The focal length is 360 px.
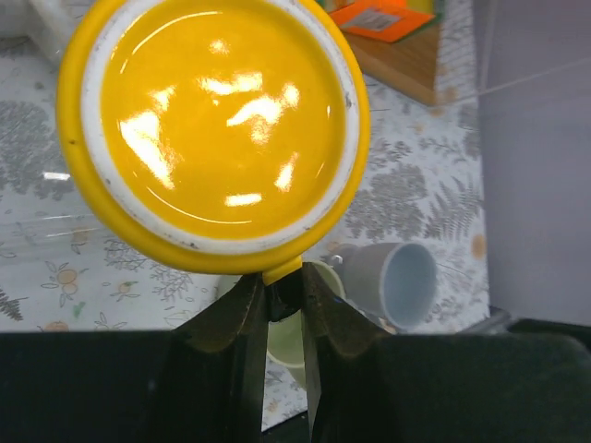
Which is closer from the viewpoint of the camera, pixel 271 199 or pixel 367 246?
pixel 271 199

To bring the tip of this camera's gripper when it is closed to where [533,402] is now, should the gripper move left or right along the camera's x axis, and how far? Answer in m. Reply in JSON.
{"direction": "right", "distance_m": 0.022}

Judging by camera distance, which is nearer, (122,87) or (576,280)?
(122,87)

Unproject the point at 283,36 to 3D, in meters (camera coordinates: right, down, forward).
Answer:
(-0.001, -0.048, 0.091)

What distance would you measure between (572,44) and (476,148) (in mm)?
173

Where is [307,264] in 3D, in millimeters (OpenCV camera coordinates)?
(7, 15, 134)

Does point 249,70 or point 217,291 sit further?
point 217,291

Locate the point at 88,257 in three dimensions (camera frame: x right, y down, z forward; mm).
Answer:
(-158, 25, 284)

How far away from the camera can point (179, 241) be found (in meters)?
0.08

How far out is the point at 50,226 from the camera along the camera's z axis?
0.885 feet

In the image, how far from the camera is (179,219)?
85 millimetres

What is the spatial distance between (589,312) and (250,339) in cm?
63.6

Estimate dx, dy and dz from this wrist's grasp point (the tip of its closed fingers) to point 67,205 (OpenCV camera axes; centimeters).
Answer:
(-16.8, -3.3, 12.6)

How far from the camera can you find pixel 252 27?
0.09 meters

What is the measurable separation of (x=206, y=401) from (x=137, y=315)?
0.29m

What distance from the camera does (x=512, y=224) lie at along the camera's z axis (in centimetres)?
58.4

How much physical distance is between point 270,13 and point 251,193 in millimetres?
44

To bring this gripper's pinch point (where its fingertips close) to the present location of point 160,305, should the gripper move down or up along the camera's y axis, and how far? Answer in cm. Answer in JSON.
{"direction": "down", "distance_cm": 5.2}

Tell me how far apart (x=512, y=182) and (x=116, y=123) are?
2.084ft

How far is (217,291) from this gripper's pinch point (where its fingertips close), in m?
0.21

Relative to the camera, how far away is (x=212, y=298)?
1.117 feet

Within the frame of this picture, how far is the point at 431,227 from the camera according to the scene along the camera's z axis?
20.17 inches

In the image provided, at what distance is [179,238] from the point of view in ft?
0.27

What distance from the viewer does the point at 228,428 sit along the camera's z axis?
62 mm

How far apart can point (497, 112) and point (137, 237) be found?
645mm

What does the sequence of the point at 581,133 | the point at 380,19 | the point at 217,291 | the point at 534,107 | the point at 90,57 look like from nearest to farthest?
the point at 90,57
the point at 217,291
the point at 380,19
the point at 581,133
the point at 534,107

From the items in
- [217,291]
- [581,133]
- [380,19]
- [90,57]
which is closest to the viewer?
[90,57]
